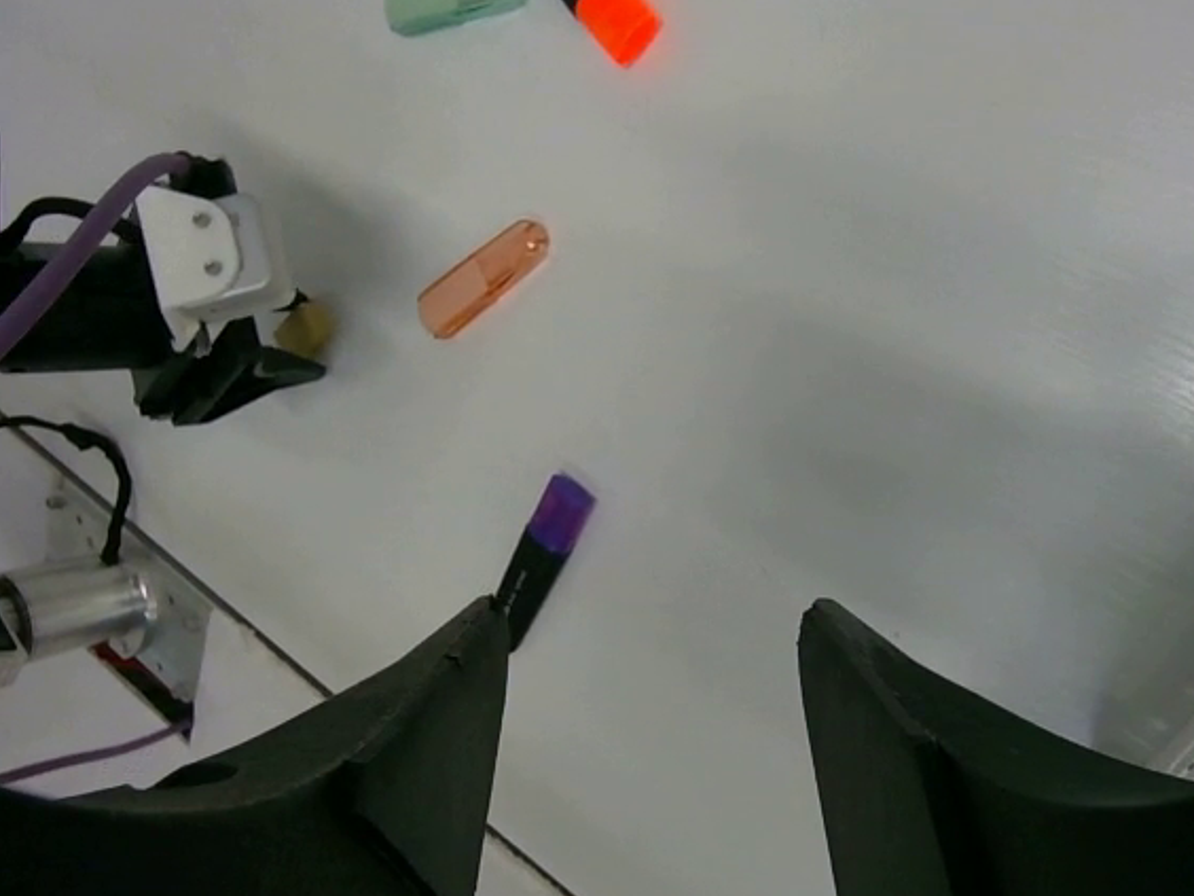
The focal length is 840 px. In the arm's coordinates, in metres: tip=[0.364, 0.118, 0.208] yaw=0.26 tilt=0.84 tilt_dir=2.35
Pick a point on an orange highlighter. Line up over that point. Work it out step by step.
Orange highlighter: pixel (608, 5)
Going straight down, the gripper lands at: (919, 473)
Error right in the image: about -0.135 m
Error up in the image: about 0.198 m
Image right, in the arm's axes = (cos(yaw), sin(yaw)) = (cos(0.26), sin(0.26)) = (0.966, 0.257)
Image up, in the arm's axes = (-sin(yaw), cos(yaw)) = (-0.257, 0.966)
Move = error right * image right + error up * image up = -0.135 * (0.966, 0.257) + 0.198 * (-0.257, 0.966) = (-0.181, 0.157) m
New position = tip + move = (0.364, 0.118) + (-0.181, 0.157) = (0.183, 0.275) m
Length of the move = sqrt((-0.181)^2 + 0.157^2) = 0.240 m
Lined up before moving (within 0.02 m)? 0.240 >= 0.02, so no
